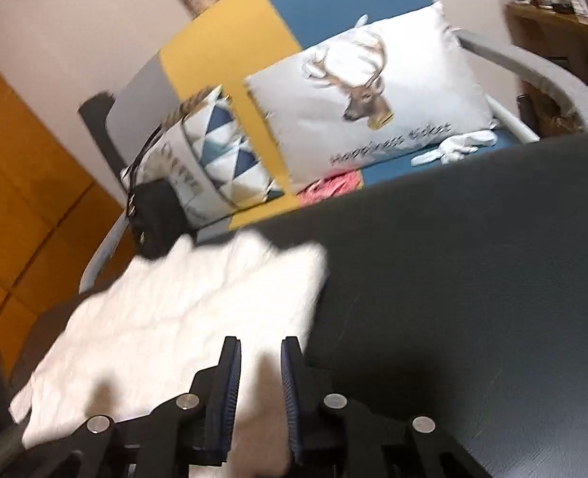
what is distance of the triangle-patterned pillow at [223, 153] to the camera
Round it.
=> 70 centimeters
camera to the white glove at [457, 146] distance pls
Round it.
=> 52 centimeters
Okay, the black bag at [157, 215] versus the sweater at [180, 315]: which one's closer to the camera?
=> the sweater
closer to camera: the deer pillow at [376, 86] or pixel [210, 427]?
=> pixel [210, 427]
The triangle-patterned pillow at [223, 153] from the black bag at [157, 215], distance? Round it.
=> 24 centimeters
What's the distance to pixel [300, 110] from the camera position? Round it.
=> 60 centimeters
Camera-wise, pixel [185, 204] or the table at [481, 291], which is closer?
=> the table at [481, 291]
